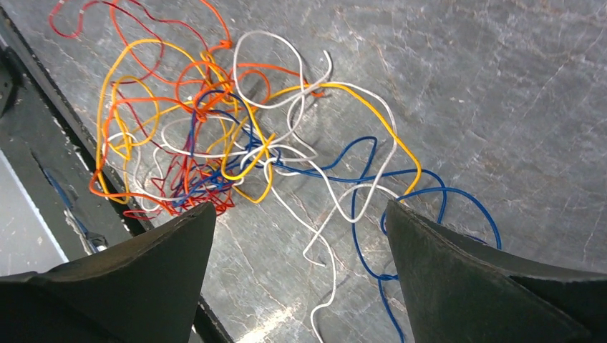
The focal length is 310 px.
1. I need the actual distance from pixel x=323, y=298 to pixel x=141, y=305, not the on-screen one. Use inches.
6.8 inches
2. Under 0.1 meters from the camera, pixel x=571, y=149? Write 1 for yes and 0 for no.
0
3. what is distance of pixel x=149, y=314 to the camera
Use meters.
0.086 meters
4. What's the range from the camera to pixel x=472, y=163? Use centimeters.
18.0 centimeters
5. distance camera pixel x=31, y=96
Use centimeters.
36.5 centimeters
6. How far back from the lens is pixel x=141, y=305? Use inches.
3.2 inches
